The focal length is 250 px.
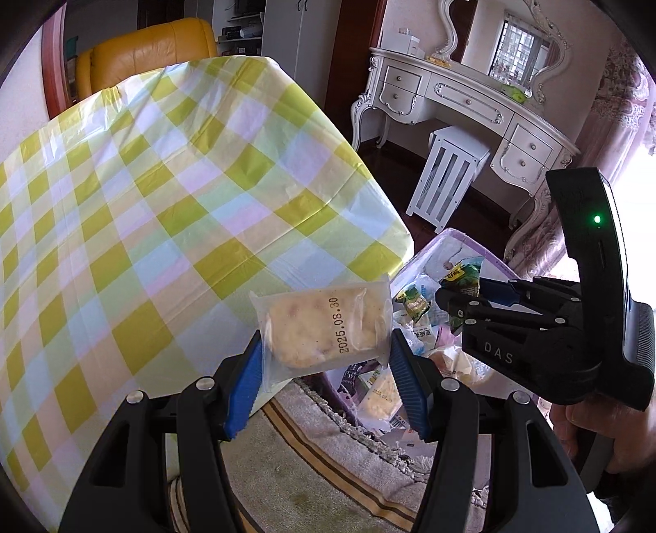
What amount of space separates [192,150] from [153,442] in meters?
0.405

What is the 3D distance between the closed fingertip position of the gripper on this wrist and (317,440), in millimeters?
87

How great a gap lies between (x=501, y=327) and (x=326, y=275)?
0.558ft

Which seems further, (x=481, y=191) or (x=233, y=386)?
(x=481, y=191)

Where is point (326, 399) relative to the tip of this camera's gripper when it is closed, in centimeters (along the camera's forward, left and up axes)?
(7.6, 0.2, -7.8)

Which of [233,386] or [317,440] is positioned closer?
[233,386]

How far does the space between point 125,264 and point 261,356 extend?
23.7 centimetres

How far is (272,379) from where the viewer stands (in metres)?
0.111

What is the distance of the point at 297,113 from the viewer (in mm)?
280

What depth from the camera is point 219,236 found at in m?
0.258

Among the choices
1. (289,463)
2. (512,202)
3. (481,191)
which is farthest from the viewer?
(481,191)

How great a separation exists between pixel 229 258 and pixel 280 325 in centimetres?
15.8

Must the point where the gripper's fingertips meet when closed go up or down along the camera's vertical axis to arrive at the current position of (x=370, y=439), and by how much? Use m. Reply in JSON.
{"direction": "down", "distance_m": 0.092}

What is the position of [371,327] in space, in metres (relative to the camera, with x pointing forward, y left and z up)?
(0.113, -0.020, -0.025)

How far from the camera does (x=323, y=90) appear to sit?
1.504m

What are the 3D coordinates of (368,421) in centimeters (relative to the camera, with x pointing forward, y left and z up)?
(23.9, -4.3, -16.1)

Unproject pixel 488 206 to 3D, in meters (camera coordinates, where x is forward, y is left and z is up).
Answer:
(1.475, -1.117, 0.467)

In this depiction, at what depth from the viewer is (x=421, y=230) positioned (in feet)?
4.081

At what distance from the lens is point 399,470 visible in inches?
5.27

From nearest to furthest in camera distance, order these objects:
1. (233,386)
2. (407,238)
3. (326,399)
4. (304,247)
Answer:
1. (233,386)
2. (326,399)
3. (304,247)
4. (407,238)

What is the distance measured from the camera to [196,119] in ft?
1.074

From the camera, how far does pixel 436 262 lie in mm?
420

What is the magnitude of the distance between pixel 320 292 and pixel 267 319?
28 mm

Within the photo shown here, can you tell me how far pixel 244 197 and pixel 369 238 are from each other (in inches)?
6.50

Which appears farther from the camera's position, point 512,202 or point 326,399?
point 512,202

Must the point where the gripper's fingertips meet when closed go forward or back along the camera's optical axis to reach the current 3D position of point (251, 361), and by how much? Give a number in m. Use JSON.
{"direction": "back", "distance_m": 0.041}

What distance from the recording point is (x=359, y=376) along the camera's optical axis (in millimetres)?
300
